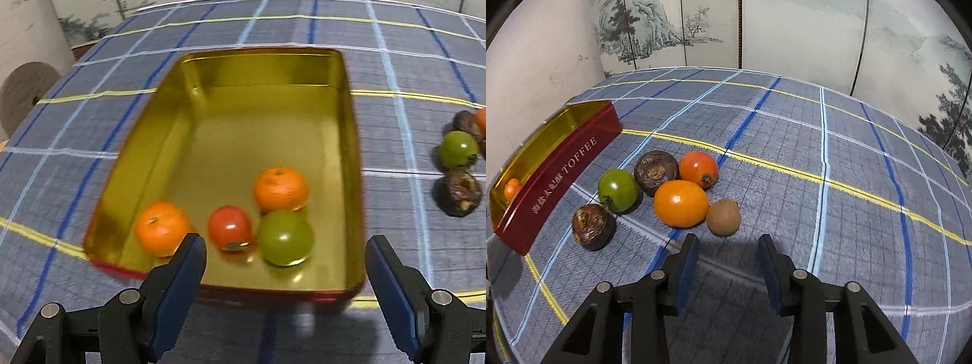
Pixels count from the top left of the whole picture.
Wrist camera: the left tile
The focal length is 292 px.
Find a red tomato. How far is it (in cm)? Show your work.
Position in the image: (228, 228)
Edges: (225, 205), (234, 253)
Span in the image = sqrt((234 - 225)**2 + (253 - 205)**2) = 49 px
Physical span ~ 3.3 cm
Depth = focal length * physical span / span in the image = 292 * 3.3 / 49 = 19.7 cm
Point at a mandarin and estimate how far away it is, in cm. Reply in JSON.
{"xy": [161, 228], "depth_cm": 18.0}
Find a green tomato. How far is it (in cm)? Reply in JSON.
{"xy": [285, 238], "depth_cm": 17.3}
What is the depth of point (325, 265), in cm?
18.9
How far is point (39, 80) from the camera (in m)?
1.109
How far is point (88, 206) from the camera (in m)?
0.230
